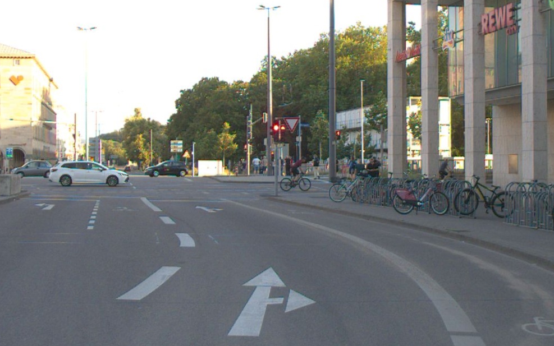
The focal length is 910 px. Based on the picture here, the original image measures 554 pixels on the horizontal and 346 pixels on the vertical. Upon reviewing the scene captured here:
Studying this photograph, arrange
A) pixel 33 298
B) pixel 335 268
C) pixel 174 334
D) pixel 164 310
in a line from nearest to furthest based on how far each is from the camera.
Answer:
pixel 174 334 → pixel 164 310 → pixel 33 298 → pixel 335 268

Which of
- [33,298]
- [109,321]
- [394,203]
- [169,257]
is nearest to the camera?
[109,321]

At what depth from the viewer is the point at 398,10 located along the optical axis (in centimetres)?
4493

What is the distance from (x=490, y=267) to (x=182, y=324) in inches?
238

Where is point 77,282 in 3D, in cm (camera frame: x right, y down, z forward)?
(-225, 119, 1030)

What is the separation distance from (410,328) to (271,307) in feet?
5.29

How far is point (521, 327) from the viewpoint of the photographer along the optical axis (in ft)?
25.7

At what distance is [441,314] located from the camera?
8.49m

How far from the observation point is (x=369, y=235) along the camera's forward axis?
1817 cm

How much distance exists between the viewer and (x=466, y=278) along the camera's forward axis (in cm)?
1130

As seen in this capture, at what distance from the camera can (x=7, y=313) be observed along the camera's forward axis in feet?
27.2

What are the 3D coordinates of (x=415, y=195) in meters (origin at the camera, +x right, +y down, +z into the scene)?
(4.03, 0.61, 26.39)

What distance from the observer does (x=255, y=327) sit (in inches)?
304

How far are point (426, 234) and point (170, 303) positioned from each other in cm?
1092

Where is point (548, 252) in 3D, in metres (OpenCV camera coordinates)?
(4.10, 1.14, 13.72)

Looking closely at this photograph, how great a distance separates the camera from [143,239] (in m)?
16.1

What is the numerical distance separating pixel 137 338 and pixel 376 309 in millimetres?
2596

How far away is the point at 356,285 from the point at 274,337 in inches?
120

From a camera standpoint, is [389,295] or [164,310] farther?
[389,295]

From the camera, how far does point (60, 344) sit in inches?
273

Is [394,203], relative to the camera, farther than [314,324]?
Yes

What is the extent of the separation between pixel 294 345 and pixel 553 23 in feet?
102

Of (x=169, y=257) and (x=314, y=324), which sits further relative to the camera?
(x=169, y=257)
